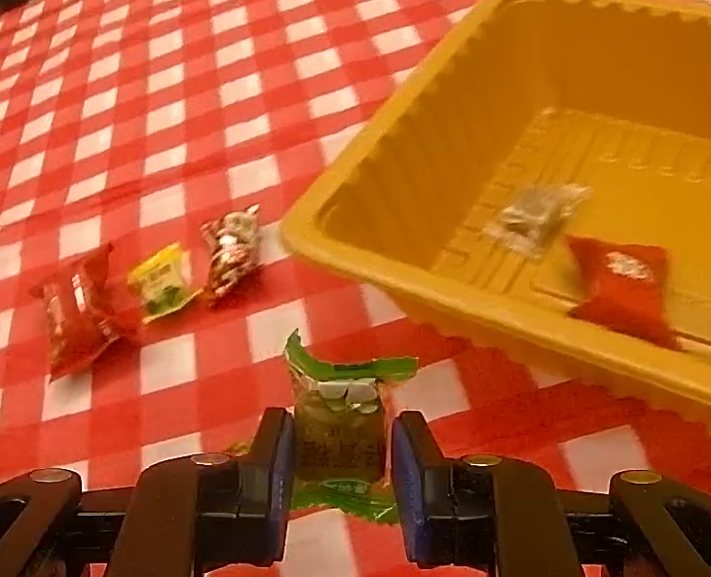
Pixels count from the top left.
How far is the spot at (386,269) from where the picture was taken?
About 25.2 centimetres.
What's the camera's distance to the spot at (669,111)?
About 34.9 centimetres.
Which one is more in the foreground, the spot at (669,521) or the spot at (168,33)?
The spot at (669,521).
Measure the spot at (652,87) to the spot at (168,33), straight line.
About 40.2 centimetres.
